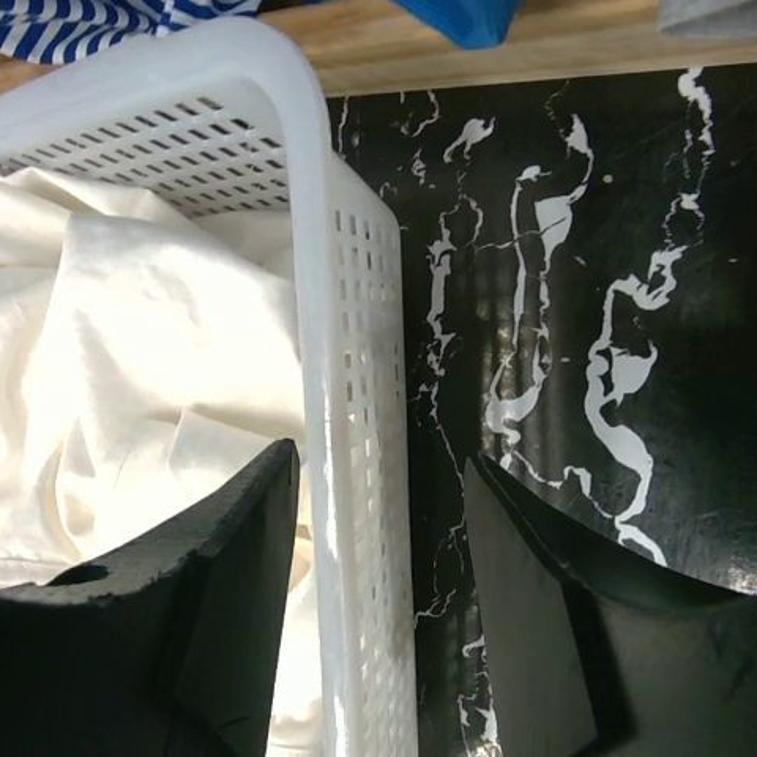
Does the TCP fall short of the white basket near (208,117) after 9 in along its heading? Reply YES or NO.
NO.
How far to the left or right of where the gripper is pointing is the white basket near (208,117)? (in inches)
Left: 2.1 in.
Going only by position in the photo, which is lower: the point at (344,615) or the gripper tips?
The point at (344,615).
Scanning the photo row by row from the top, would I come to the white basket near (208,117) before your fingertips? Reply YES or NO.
YES.
